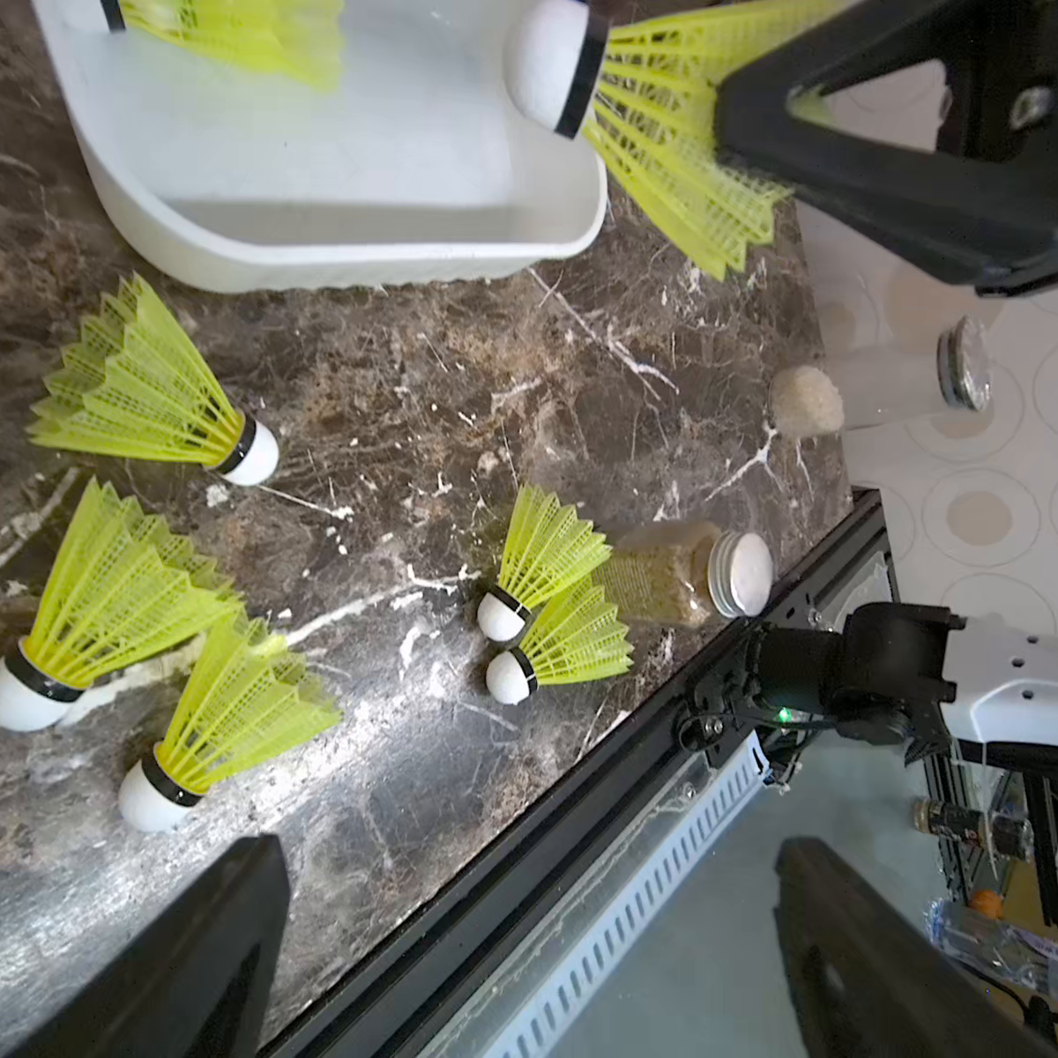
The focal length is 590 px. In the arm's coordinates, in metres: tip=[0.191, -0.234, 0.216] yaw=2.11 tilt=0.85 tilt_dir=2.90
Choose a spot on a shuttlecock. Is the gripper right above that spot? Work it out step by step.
Shuttlecock: pixel (139, 402)
Where the gripper would land: (260, 711)
Offset right in the picture ≈ -0.041 m
Offset up in the picture ≈ 0.100 m
Picture right, in the arm's axes = (cos(yaw), sin(yaw)) = (cos(2.11), sin(2.11)) = (-0.513, 0.858)
Picture up, in the arm's axes = (-sin(yaw), cos(yaw)) = (-0.858, -0.513)
Move = offset right × picture right + offset up × picture up = -0.041 × (-0.513, 0.858) + 0.100 × (-0.858, -0.513) = (-0.065, -0.086) m
Goal = tip + move = (0.191, -0.234) + (-0.065, -0.086) = (0.126, -0.320) m
Length of the move = √((-0.065)² + (-0.086)²) = 0.108 m
Lined up (within 0.02 m)? 0.108 ≥ 0.02, so no
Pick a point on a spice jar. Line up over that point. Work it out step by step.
Spice jar: pixel (686, 570)
Where the gripper would land: (260, 711)
Offset right in the picture ≈ 0.206 m
Offset up in the picture ≈ 0.049 m
Picture right, in the arm's axes = (cos(yaw), sin(yaw)) = (cos(2.11), sin(2.11)) = (-0.513, 0.858)
Picture up, in the arm's axes = (-sin(yaw), cos(yaw)) = (-0.858, -0.513)
Move = offset right × picture right + offset up × picture up = 0.206 × (-0.513, 0.858) + 0.049 × (-0.858, -0.513) = (-0.148, 0.152) m
Goal = tip + move = (0.191, -0.234) + (-0.148, 0.152) = (0.043, -0.082) m
Length of the move = √((-0.148)² + 0.152²) = 0.212 m
Lined up before the move (within 0.02 m)? 0.212 ≥ 0.02, so no
